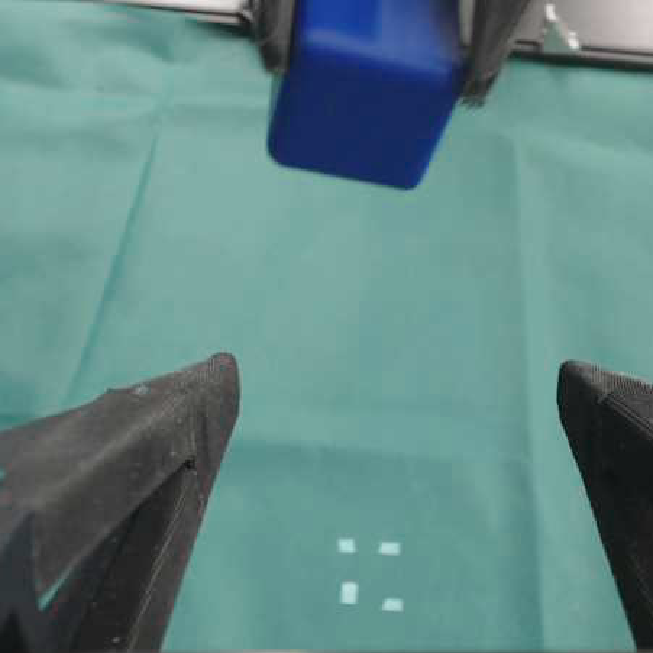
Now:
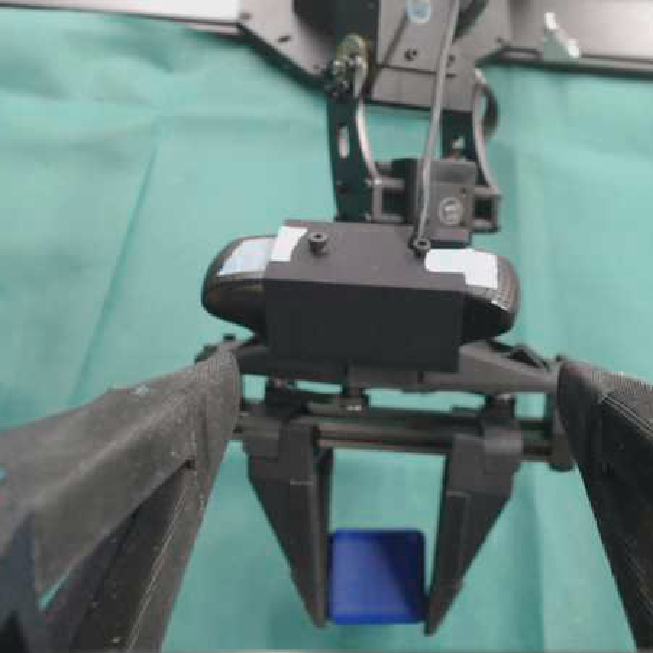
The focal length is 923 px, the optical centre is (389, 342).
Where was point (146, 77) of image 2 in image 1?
[147, 66]
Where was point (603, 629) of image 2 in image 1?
[601, 616]
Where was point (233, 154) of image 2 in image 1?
[234, 143]
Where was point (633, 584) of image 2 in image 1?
on the gripper
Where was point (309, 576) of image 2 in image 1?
moved
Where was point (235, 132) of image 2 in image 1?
[235, 122]
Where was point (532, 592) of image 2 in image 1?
[530, 580]
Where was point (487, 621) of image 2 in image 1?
[486, 609]
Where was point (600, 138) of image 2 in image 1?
[599, 130]
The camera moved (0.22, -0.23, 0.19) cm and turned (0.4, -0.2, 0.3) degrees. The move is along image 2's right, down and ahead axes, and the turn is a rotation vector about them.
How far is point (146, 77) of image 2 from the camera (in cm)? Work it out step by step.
Same point in image 1: (147, 66)
Lens distortion: small
With the camera's turn undone = (147, 66) rotated by (-0.4, 0.2, -0.3) degrees = (150, 75)
Shift in x = 150 - 146 = 4 px, too small to triangulate
Depth ≈ 63.3 cm
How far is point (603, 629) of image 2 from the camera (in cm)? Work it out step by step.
Same point in image 1: (601, 616)
Lens distortion: small
With the camera's turn undone = (601, 616) rotated by (-0.4, 0.2, -0.3) degrees = (606, 622)
Shift in y = 622 - 629 = -7 px, too small to triangulate
Depth ≈ 42.0 cm
